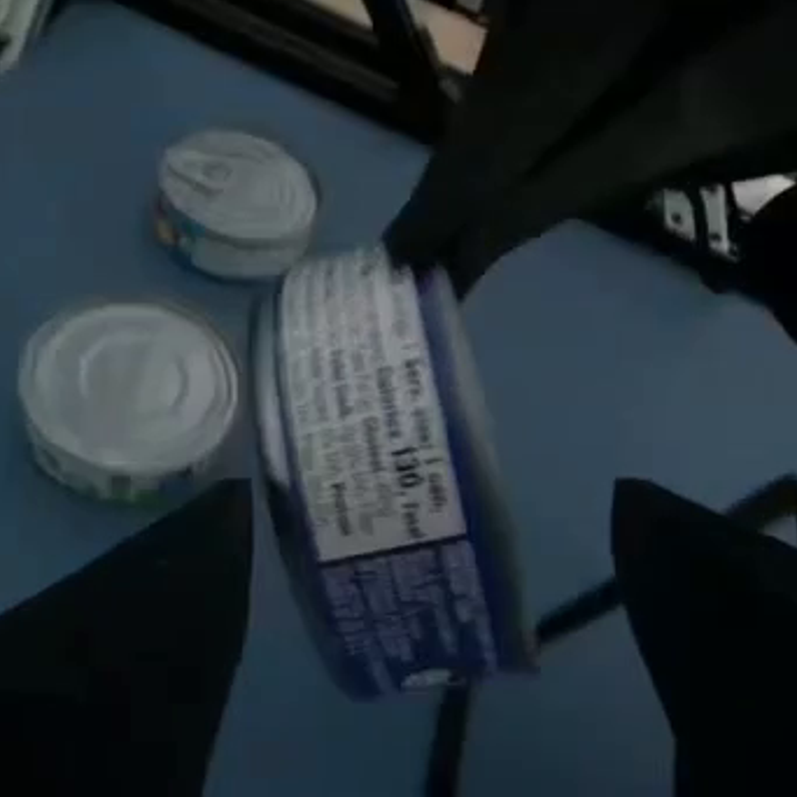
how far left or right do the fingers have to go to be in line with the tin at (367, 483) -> 10 mm to the left to line up with the tin at (367, 483).
